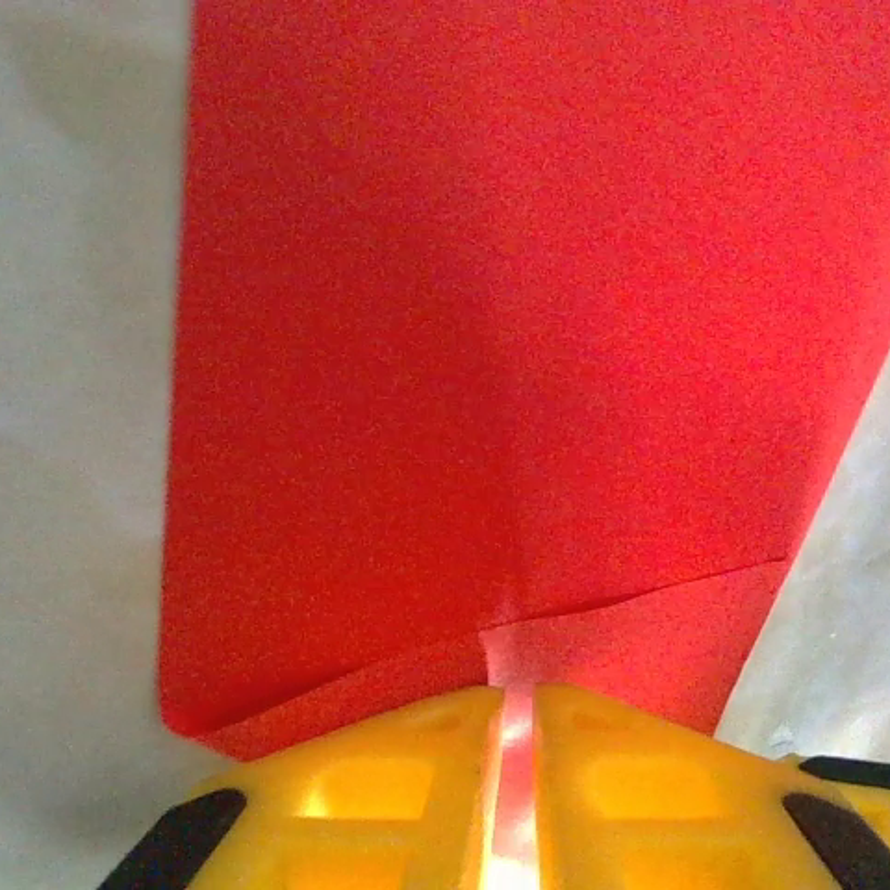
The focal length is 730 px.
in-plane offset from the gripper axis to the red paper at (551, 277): Right 0.4 centimetres; up 5.6 centimetres
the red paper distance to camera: 7.1 centimetres
